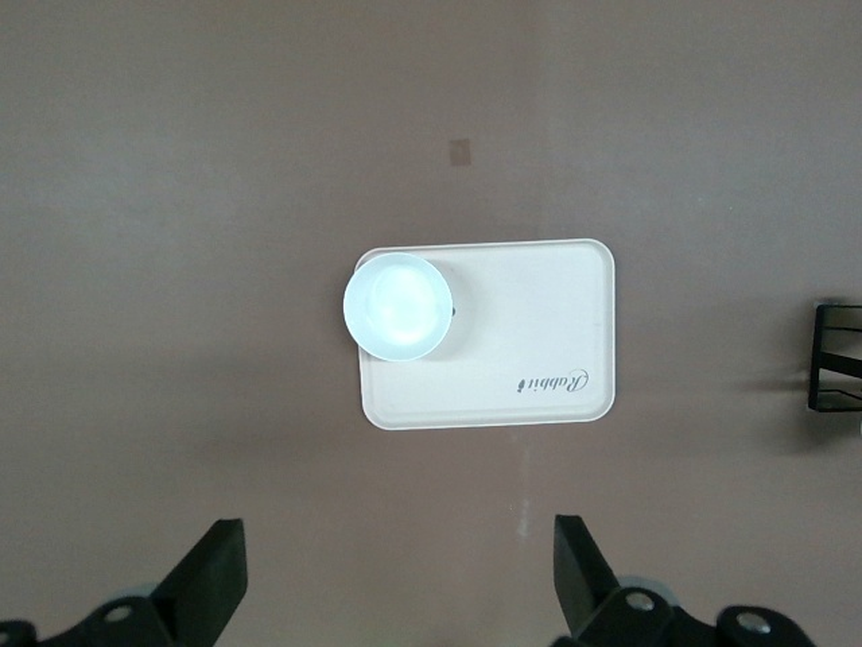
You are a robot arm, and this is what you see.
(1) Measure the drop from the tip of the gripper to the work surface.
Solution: The tool tip's height over the work surface is 18 in.
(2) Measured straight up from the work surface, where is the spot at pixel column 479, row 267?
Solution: The spot at pixel column 479, row 267 is 0 in above the work surface.
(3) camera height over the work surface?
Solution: The camera is 24 in above the work surface.
